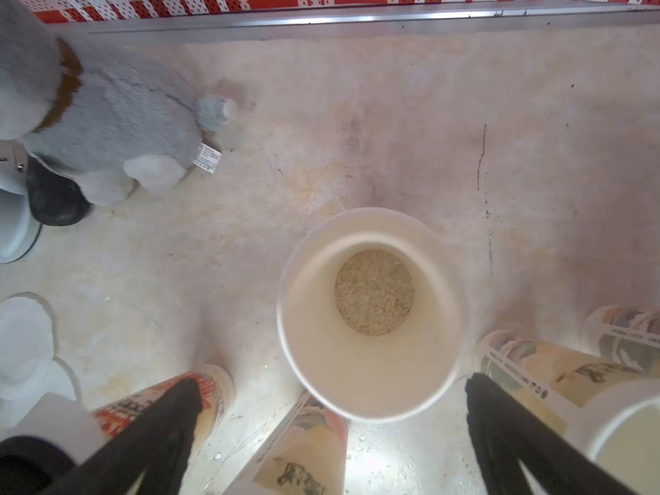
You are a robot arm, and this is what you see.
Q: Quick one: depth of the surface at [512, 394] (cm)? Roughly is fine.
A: The camera is 18 centimeters from the surface at [512, 394].
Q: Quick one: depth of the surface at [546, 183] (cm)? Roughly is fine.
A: The camera is 28 centimeters from the surface at [546, 183].
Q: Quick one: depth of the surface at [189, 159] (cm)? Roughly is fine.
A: The camera is 32 centimeters from the surface at [189, 159].
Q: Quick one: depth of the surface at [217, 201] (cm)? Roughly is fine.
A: The camera is 33 centimeters from the surface at [217, 201].
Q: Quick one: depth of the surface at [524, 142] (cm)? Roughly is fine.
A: The camera is 28 centimeters from the surface at [524, 142].
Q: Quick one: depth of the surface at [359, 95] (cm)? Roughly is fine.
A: The camera is 31 centimeters from the surface at [359, 95].
